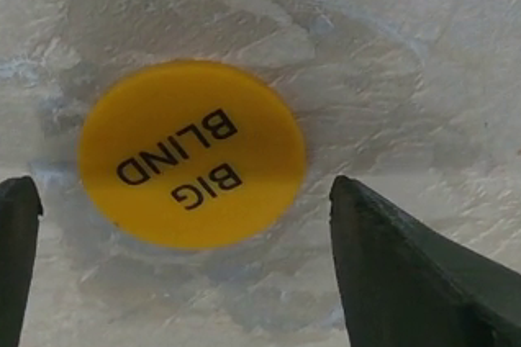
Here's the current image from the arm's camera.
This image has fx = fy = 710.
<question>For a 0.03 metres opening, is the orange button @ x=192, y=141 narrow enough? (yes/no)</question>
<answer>No</answer>
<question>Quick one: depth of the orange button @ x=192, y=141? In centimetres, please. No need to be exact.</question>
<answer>15 centimetres</answer>
